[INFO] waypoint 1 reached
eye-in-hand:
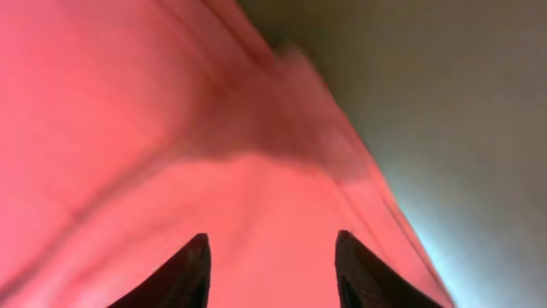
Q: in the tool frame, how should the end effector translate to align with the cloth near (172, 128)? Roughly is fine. left: 48 millimeters, then up: 26 millimeters
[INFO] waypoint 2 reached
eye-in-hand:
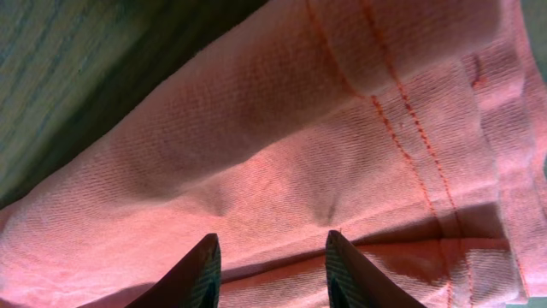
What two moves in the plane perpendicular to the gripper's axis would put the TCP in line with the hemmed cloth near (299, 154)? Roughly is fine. right: 9 millimeters, then up: 35 millimeters
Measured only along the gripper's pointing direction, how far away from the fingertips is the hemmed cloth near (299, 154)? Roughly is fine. roughly 5 millimeters
